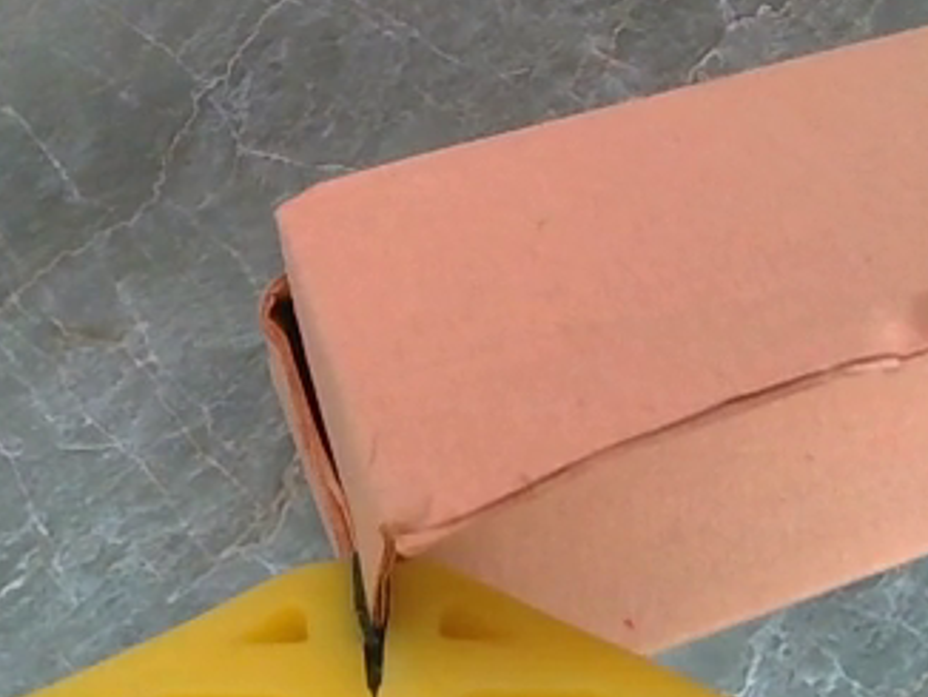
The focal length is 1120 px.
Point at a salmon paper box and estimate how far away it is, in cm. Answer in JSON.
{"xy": [687, 359], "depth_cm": 8.9}
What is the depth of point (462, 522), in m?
0.082
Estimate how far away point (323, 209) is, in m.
0.101
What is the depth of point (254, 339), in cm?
19.7
